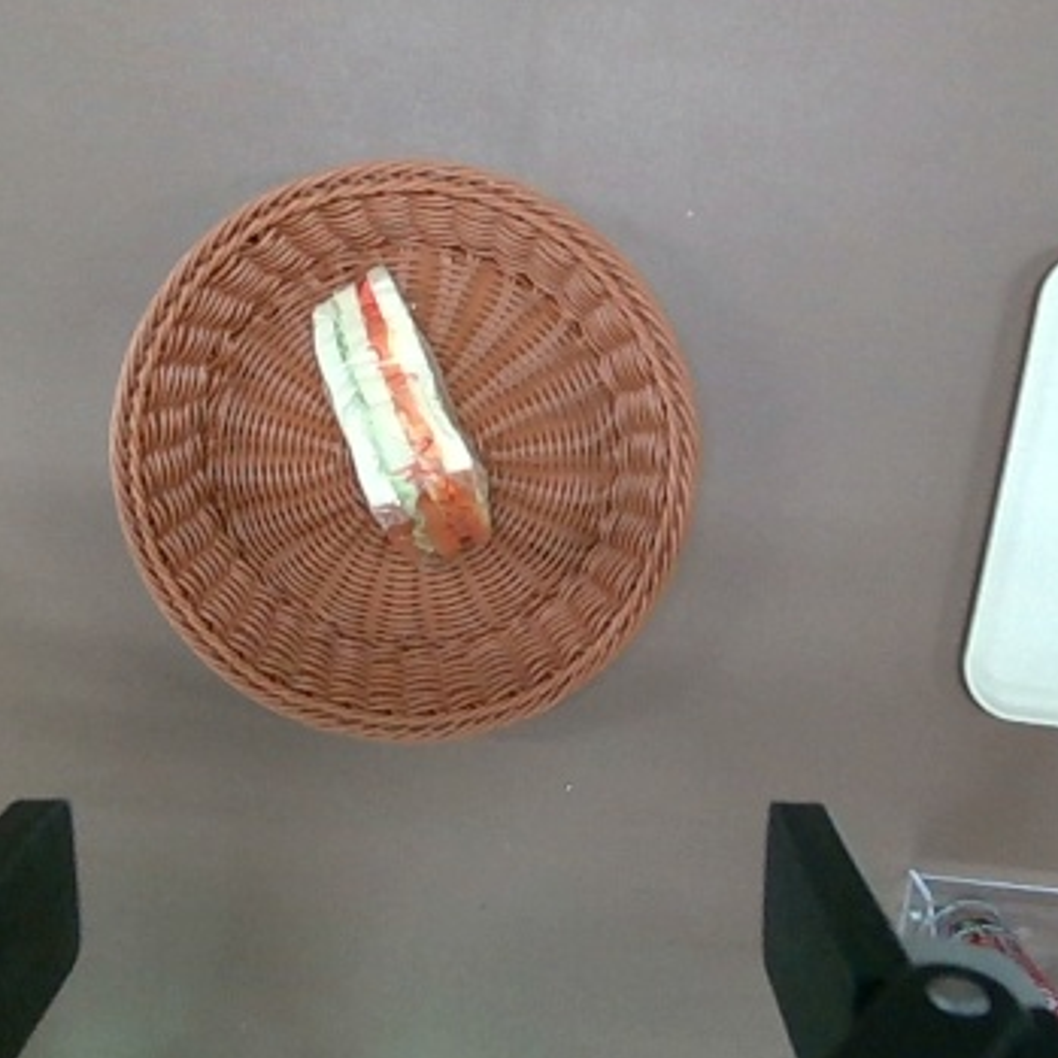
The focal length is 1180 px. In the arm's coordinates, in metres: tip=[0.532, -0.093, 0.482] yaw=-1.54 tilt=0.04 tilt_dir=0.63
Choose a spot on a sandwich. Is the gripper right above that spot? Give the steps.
Sandwich: pixel (398, 410)
Going straight down, the gripper lands at: (511, 426)
Error right in the picture ≈ -0.048 m
Error up in the picture ≈ 0.019 m
Picture right, in the arm's axes = (cos(yaw), sin(yaw)) = (cos(-1.54), sin(-1.54)) = (0.031, -1.000)
Picture up, in the arm's axes = (-sin(yaw), cos(yaw)) = (1.000, 0.031)
Move = error right * picture right + error up * picture up = -0.048 * (0.031, -1.000) + 0.019 * (1.000, 0.031) = (0.018, 0.049) m
Target = tip + move = (0.532, -0.093) + (0.018, 0.049) = (0.550, -0.044) m
Length of the move = sqrt(0.018^2 + 0.049^2) = 0.052 m
Lined up (within 0.02 m)? 0.052 >= 0.02, so no
